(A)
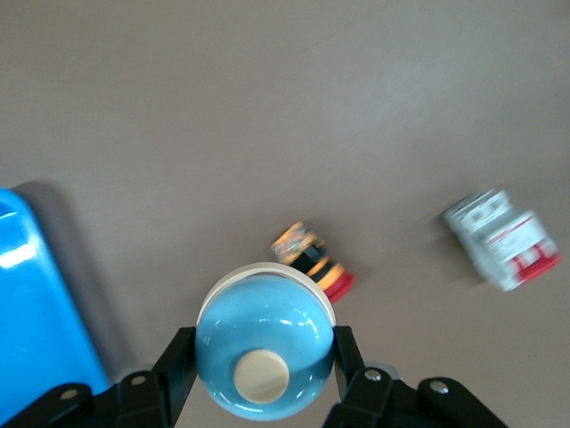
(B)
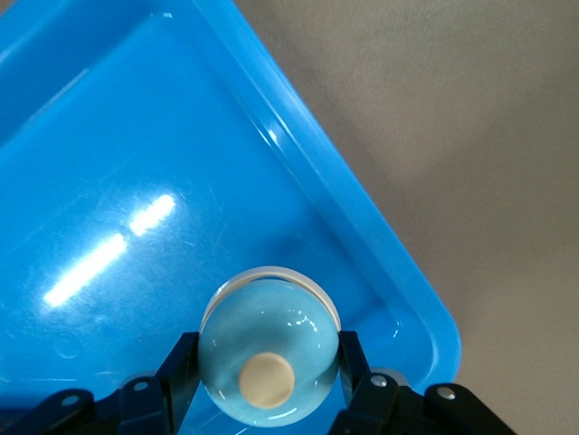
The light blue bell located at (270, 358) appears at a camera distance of 12.6 centimetres.
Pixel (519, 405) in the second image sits 21.2 centimetres from the camera.
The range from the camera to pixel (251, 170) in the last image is 18.6 centimetres.
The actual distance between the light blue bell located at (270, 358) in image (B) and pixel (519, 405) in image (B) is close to 18.2 centimetres.
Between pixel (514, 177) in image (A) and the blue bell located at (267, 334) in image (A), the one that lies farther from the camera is pixel (514, 177) in image (A).
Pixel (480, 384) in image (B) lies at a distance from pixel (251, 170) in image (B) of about 18.7 centimetres.
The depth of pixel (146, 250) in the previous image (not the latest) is 34.6 centimetres.
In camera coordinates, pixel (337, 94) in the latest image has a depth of 18.0 centimetres.
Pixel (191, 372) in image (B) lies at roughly 14.0 centimetres from the camera.
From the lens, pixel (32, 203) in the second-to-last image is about 34.6 centimetres away.
